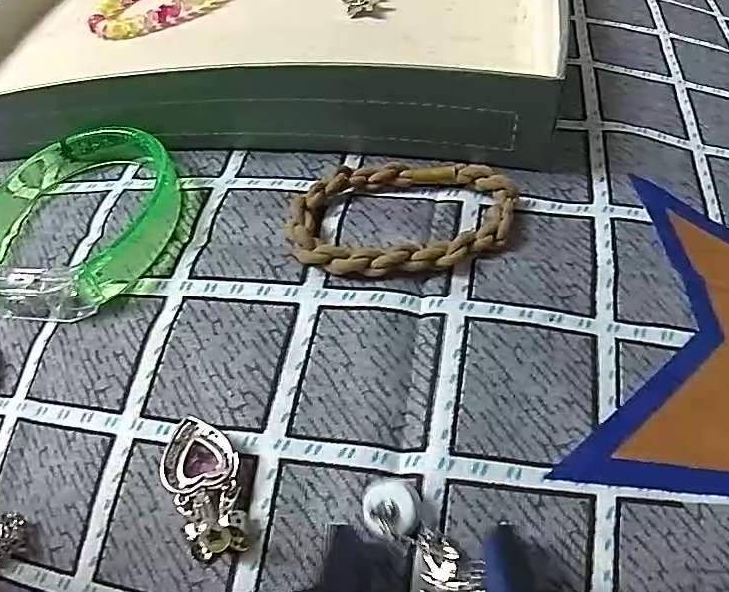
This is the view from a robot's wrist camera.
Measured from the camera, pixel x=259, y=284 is 16.7 cm away.
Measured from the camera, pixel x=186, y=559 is 12.5 cm away.
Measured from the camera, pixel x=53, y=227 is 19.2 cm away.
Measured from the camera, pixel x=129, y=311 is 16.8 cm away.
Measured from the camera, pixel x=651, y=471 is 12.7 cm away.
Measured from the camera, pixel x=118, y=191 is 19.8 cm away.
